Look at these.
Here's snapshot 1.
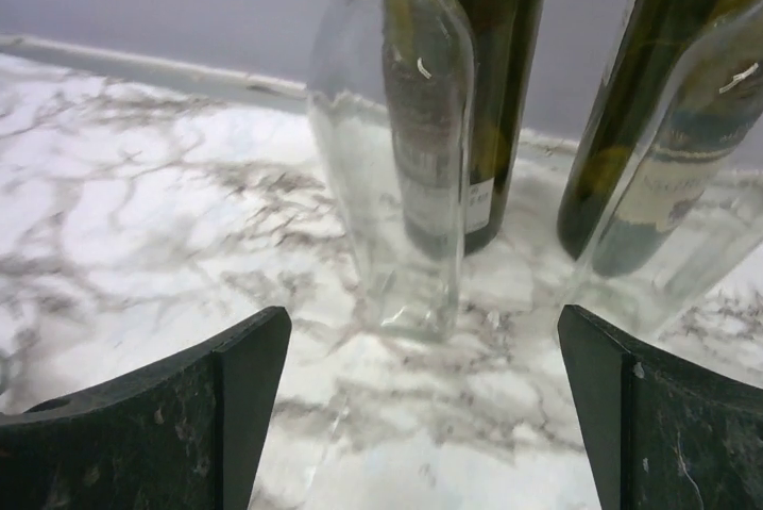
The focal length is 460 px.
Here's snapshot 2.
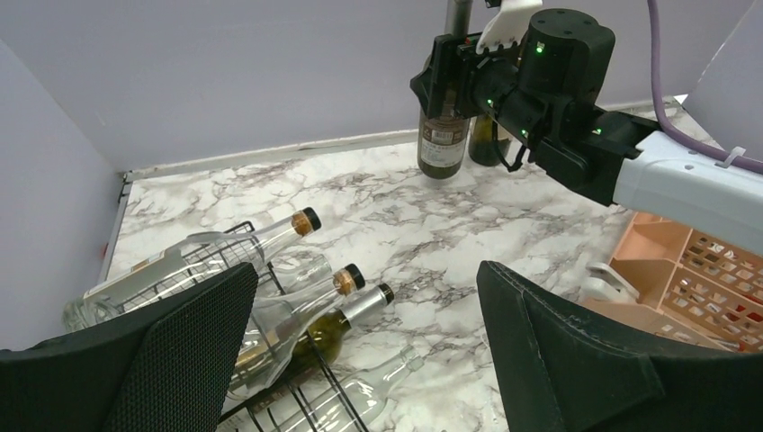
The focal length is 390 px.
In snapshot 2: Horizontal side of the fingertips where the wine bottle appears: left
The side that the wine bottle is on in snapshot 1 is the right.
